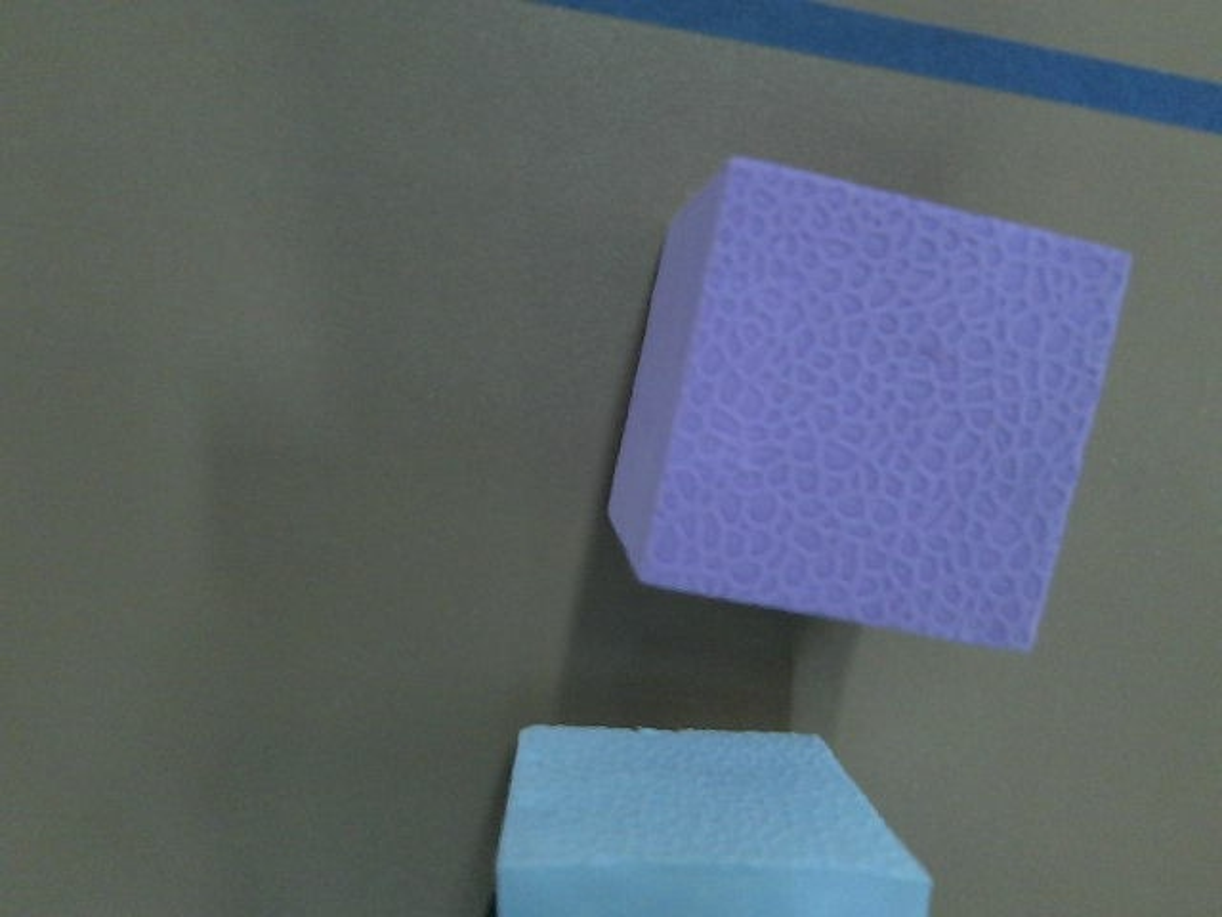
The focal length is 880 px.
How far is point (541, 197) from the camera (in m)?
0.17
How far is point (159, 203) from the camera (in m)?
0.17
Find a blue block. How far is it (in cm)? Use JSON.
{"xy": [631, 822], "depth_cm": 13.1}
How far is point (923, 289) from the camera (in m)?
0.12
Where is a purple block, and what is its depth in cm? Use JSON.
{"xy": [871, 367], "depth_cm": 12.3}
